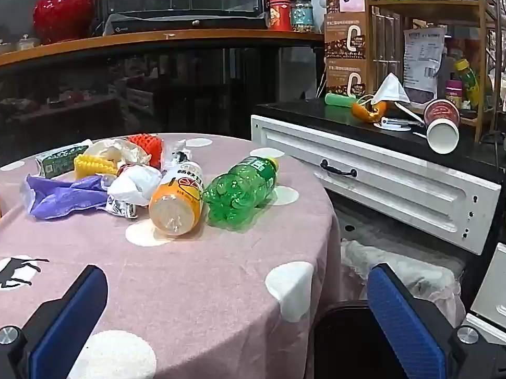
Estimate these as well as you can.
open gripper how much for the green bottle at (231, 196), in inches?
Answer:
Something like 2.1 inches.
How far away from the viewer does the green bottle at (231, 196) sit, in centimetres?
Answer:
36.7 centimetres or so.
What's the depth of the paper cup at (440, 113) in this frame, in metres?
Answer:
Looks like 0.515 metres.
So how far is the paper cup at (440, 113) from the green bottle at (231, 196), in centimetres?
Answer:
My estimate is 44.4 centimetres.
